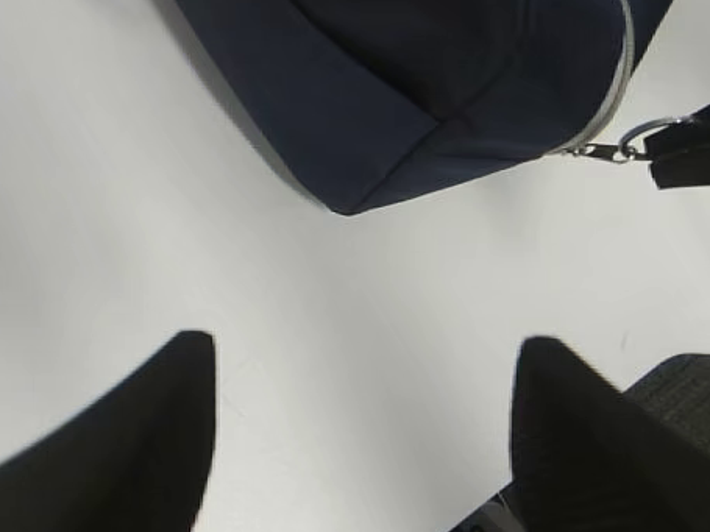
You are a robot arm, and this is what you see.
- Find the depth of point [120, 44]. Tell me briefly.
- In this image, the depth of point [120, 44] is roughly 0.354 meters.
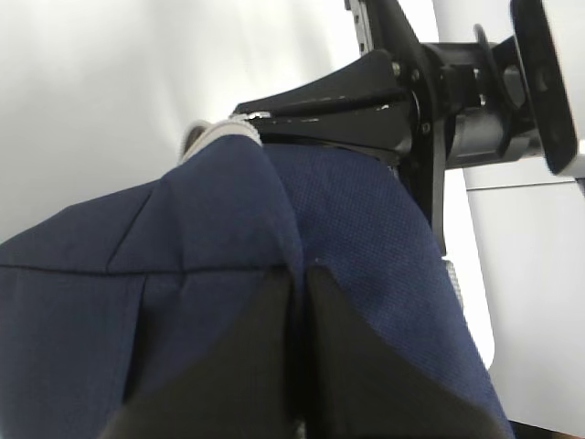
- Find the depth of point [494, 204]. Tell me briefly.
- In this image, the depth of point [494, 204] is roughly 0.671 meters.
